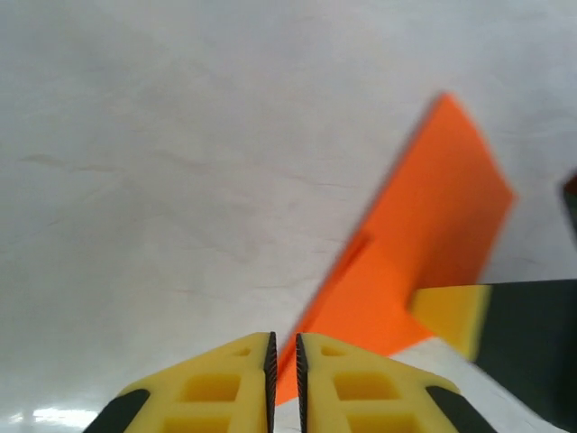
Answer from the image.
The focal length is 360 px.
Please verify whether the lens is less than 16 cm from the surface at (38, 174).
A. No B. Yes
B
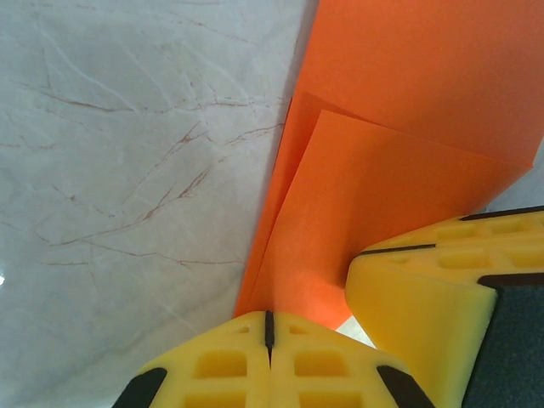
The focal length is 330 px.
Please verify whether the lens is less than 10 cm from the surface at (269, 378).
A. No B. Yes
B
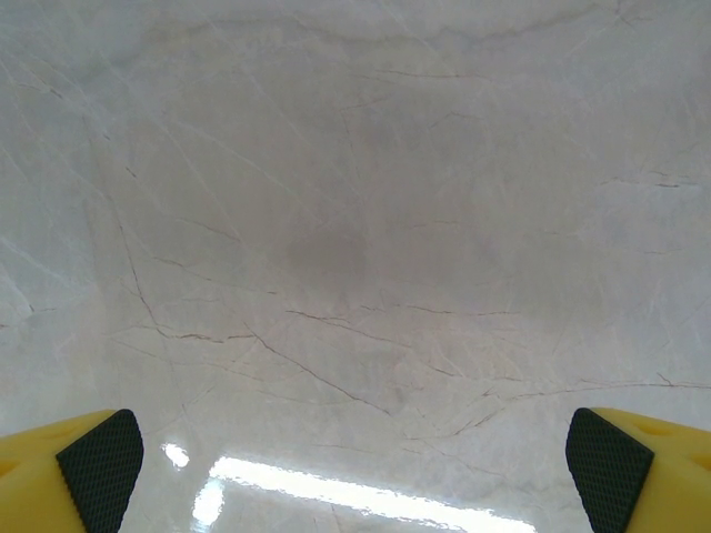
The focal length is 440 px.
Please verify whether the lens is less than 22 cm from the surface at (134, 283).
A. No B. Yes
B
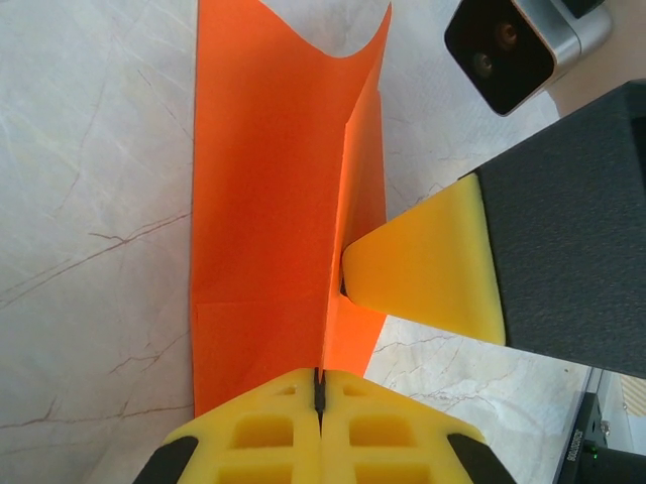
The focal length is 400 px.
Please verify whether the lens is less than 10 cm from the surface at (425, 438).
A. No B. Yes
B
